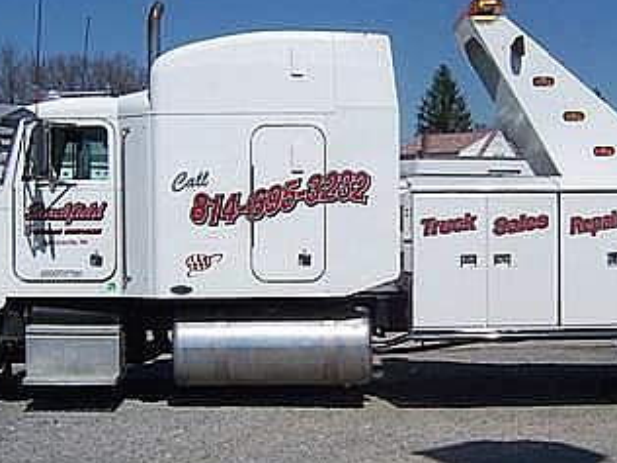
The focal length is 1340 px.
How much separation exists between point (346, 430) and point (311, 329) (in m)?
1.28

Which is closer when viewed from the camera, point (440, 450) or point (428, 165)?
point (440, 450)

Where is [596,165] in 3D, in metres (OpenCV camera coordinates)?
(2.59, -0.60, 11.96)

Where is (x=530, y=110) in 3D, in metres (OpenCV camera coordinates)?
(2.02, -1.11, 12.17)

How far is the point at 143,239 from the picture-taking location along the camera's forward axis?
38.7ft

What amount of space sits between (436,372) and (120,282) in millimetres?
4203

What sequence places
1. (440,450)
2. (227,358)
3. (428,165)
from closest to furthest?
(440,450) < (227,358) < (428,165)

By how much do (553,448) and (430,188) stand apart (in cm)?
270

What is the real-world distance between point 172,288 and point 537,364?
5.43 metres

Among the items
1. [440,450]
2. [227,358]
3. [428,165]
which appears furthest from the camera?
[428,165]

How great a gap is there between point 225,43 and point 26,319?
3.00 metres

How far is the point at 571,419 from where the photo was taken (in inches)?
445

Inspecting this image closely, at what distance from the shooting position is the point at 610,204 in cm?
1165

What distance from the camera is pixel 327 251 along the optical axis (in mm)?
11741

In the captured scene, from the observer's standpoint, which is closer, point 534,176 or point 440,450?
point 440,450

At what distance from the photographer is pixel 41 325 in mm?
11849

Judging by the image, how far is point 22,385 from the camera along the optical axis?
1291cm

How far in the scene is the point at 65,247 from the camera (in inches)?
470

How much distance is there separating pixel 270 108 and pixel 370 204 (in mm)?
1199

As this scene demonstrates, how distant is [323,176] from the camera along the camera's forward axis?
38.4 ft

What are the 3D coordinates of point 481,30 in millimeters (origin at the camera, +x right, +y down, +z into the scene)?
(1588, -1849, 12273)

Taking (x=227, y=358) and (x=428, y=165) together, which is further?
(x=428, y=165)

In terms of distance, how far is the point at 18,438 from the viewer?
1047cm
